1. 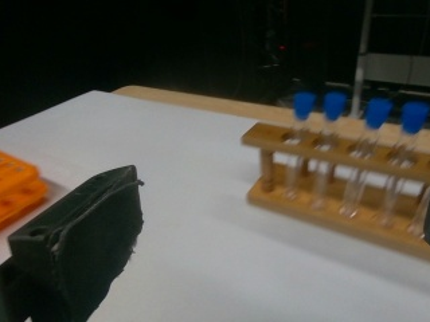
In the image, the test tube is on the right.
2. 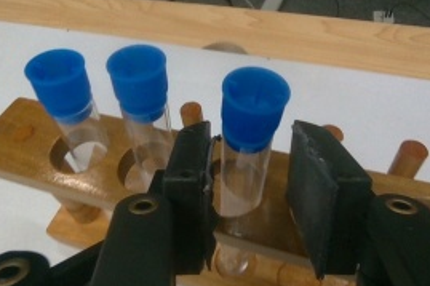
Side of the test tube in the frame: left.
